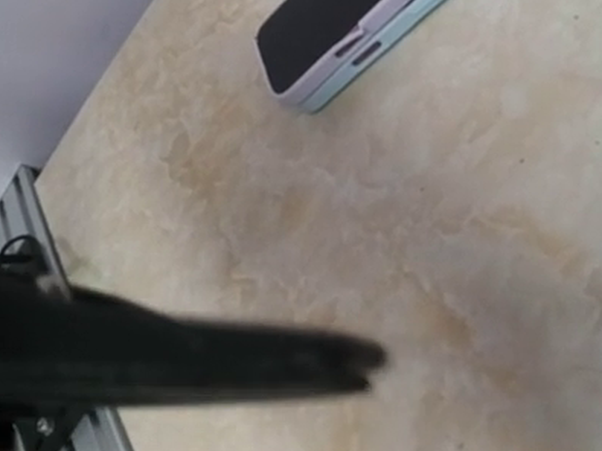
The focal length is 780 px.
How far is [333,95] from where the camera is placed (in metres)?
0.416

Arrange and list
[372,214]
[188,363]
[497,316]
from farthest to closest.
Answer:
[372,214]
[497,316]
[188,363]

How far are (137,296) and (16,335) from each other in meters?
0.412

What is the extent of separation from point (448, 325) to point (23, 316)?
24.8 centimetres

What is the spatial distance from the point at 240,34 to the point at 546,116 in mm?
263

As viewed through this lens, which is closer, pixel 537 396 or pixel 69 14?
pixel 537 396

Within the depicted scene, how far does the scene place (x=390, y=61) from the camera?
1.307 ft

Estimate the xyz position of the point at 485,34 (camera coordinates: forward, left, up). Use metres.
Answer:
(0.357, -0.087, 0.091)

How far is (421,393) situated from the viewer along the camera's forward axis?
0.311m

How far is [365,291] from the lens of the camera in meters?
0.353

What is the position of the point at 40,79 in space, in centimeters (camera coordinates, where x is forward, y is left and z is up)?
(69.1, 23.9, 13.3)

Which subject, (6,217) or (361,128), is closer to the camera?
(361,128)

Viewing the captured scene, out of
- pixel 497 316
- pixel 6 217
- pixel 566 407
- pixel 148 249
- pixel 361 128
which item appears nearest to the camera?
pixel 566 407

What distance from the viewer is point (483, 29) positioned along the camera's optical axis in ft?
1.178

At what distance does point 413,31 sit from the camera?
39.4 centimetres

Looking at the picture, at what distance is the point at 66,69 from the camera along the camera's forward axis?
0.696 meters

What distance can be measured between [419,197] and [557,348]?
0.103 meters

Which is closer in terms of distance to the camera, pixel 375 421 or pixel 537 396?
pixel 537 396

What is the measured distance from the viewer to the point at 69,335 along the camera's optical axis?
0.276 ft

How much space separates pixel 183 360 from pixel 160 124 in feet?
1.588

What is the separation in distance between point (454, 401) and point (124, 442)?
22.8cm

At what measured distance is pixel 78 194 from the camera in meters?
0.608

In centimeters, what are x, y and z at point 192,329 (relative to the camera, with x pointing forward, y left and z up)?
(8.3, 1.2, -1.1)
